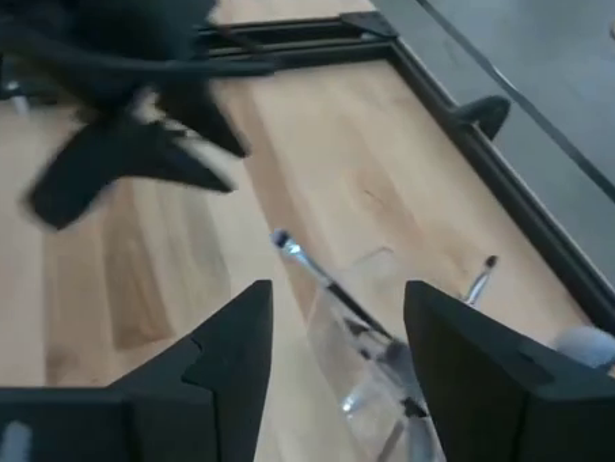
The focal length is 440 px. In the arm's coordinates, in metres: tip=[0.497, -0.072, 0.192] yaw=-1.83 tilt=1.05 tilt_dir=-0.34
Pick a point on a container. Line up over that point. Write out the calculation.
Container: pixel (384, 347)
Spot straight below the gripper: (267, 456)
Error right in the image ~ 0.052 m
Error up in the image ~ 0.037 m
Image right, in the arm's axes = (cos(yaw), sin(yaw)) = (cos(-1.83), sin(-1.83)) = (-0.256, -0.967)
Image up, in the arm's axes = (-sin(yaw), cos(yaw)) = (0.967, -0.256)
Move = error right * image right + error up * image up = 0.052 * (-0.256, -0.967) + 0.037 * (0.967, -0.256) = (0.022, -0.060) m
Target = tip + move = (0.497, -0.072) + (0.022, -0.060) = (0.519, -0.132) m
Length of the move = sqrt(0.022**2 + (-0.060)**2) = 0.064 m
Lined up before moving (within 0.02 m)? 0.064 >= 0.02, so no
